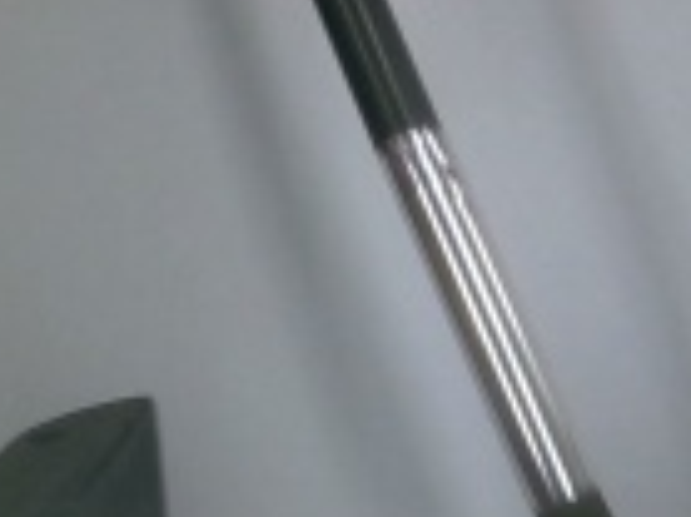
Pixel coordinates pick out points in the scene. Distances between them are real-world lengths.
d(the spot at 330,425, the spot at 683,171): 3 in.
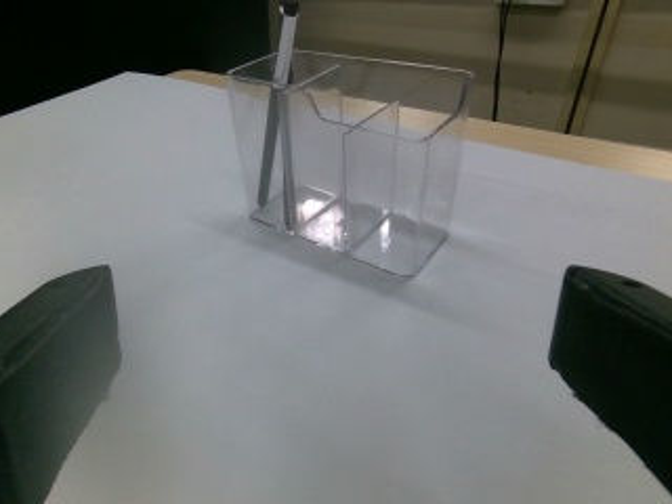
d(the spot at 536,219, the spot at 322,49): 58 in.
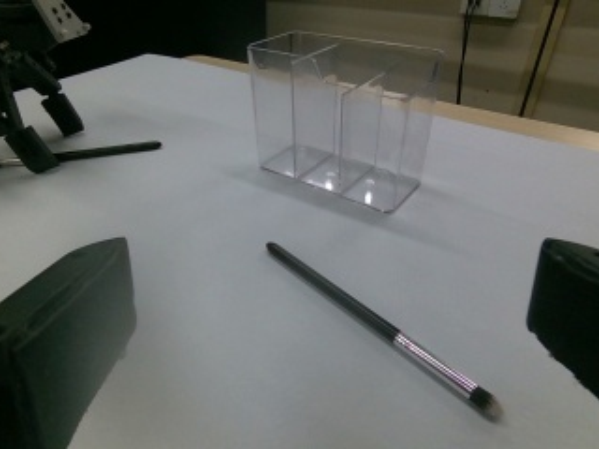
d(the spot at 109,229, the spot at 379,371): 8 in.
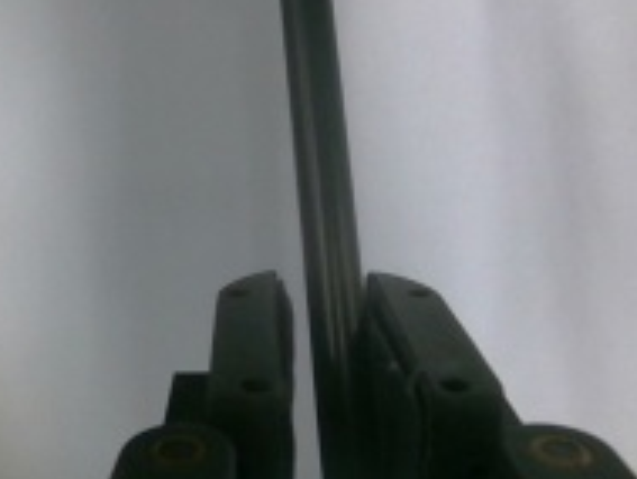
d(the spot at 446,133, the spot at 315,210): 3 in.
